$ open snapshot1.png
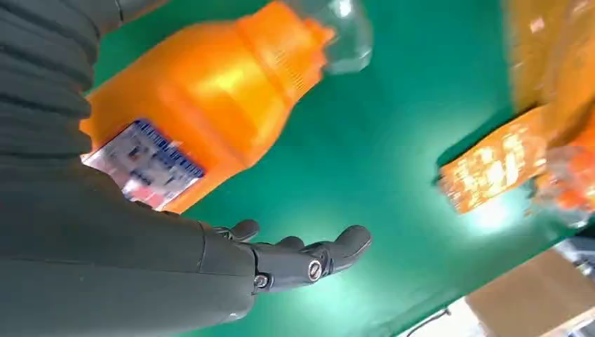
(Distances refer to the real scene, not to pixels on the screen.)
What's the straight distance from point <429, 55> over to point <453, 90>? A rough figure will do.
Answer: 2 inches
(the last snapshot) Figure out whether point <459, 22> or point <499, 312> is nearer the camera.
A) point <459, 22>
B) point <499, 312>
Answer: A)
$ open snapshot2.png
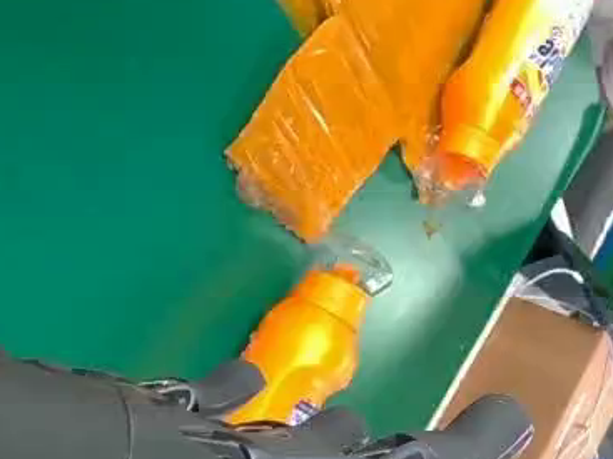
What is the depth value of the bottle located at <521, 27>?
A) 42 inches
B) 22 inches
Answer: B)
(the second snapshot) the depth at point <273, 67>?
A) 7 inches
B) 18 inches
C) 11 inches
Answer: B)
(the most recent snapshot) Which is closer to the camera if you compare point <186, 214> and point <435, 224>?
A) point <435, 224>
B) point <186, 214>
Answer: B)
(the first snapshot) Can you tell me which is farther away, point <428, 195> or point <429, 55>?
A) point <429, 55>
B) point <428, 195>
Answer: B)
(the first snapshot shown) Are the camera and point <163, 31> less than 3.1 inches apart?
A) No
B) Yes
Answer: A)
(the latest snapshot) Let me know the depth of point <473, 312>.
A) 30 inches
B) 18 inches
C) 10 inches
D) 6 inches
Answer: A)
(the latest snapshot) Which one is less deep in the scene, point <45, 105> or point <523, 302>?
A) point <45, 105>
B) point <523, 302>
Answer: A)
